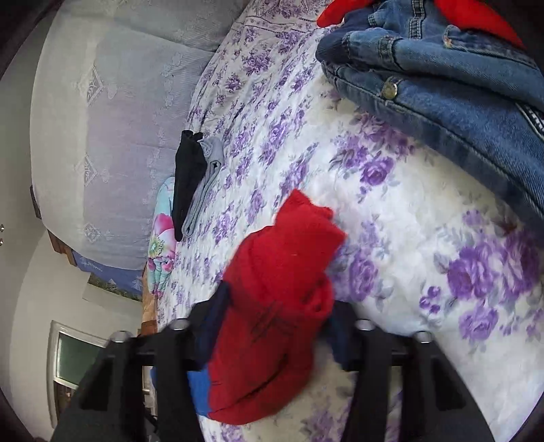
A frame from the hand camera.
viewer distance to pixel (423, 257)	6.6 centimeters
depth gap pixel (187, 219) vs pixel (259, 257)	42.4 centimeters
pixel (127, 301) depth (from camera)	163.3 centimeters
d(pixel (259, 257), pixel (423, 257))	7.9 centimeters
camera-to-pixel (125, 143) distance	68.8 centimeters
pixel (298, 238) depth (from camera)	9.6 centimeters
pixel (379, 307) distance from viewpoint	7.7 centimeters
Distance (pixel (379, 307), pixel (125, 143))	101.5 centimeters
